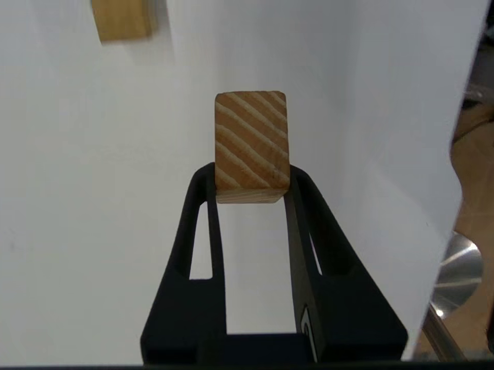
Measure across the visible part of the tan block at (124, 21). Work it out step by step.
True size ~ 3.4 cm
Edge pixels: (95, 21), (154, 21)
Size in the image = 154 - 95 = 59 px
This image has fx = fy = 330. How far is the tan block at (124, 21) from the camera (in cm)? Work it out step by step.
Depth = focal length * true size / size in the image = 330 * 3.4 / 59 = 19.0 cm
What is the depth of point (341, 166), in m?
0.28
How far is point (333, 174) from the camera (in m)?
0.29
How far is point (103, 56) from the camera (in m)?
0.24
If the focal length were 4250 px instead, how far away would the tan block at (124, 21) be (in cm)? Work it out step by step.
Depth = focal length * true size / size in the image = 4250 * 3.4 / 59 = 244.9 cm
